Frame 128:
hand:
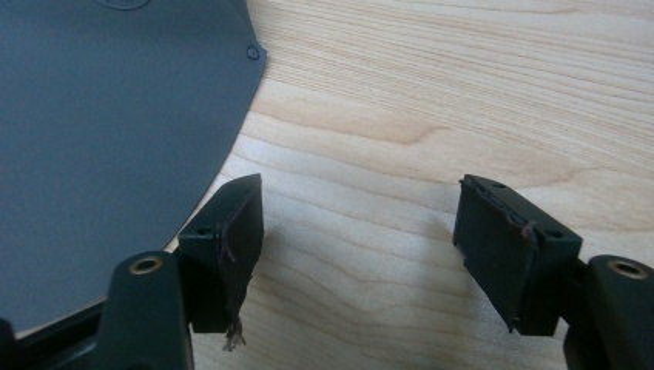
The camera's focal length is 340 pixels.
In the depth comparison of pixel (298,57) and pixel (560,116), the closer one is pixel (560,116).
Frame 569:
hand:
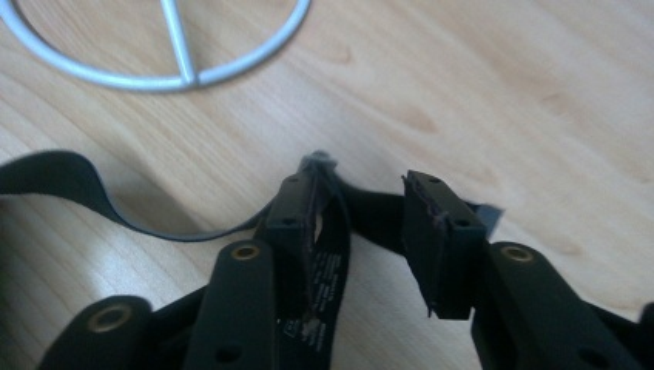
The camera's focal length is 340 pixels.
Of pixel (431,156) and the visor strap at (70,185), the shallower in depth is the visor strap at (70,185).
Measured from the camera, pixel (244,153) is fourteen centimetres away.
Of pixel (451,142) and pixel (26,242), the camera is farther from pixel (451,142).
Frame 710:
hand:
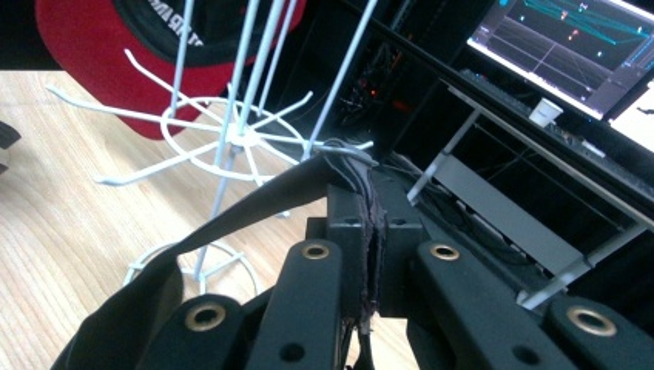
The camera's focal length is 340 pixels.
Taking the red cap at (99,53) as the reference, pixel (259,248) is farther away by twelve centimetres.
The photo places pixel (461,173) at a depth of one hundred sixty-one centimetres.
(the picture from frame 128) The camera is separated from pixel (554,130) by fourteen centimetres.
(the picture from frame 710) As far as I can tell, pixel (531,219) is one hundred forty-seven centimetres from the camera.
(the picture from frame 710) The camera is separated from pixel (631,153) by one hundred twenty-six centimetres.
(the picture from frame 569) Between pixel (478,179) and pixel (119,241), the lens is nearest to pixel (119,241).
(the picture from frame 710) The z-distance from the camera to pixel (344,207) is nine centimetres.
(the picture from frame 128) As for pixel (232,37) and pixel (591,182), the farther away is pixel (232,37).
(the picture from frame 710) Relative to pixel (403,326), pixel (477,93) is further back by fifty-eight centimetres.
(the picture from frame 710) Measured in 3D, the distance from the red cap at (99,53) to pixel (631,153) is one hundred sixty-seven centimetres.
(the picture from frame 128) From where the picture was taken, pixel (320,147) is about fifteen centimetres away.
